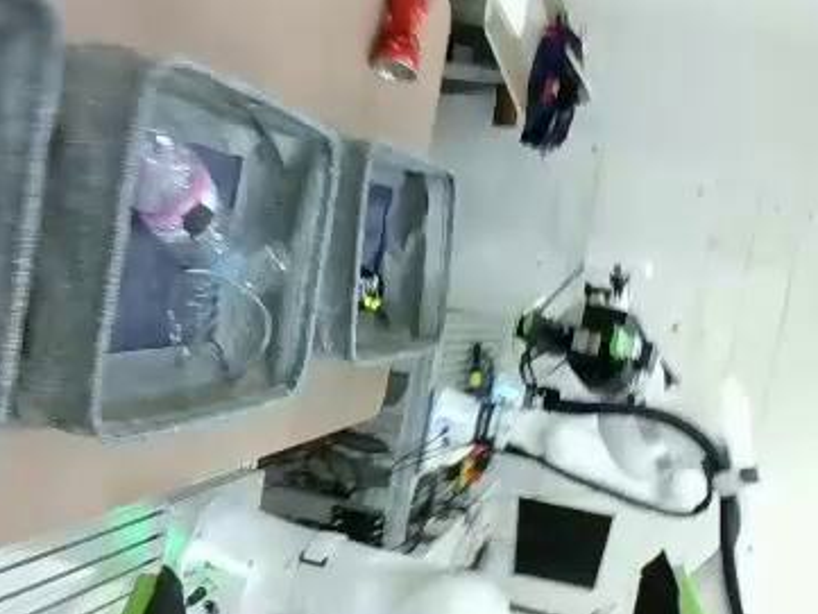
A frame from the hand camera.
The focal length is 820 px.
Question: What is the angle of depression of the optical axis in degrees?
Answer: around 17 degrees

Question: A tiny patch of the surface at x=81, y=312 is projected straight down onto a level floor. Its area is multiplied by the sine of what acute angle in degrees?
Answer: around 1 degree

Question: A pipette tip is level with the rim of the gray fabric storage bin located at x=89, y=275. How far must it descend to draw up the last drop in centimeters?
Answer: around 8 cm

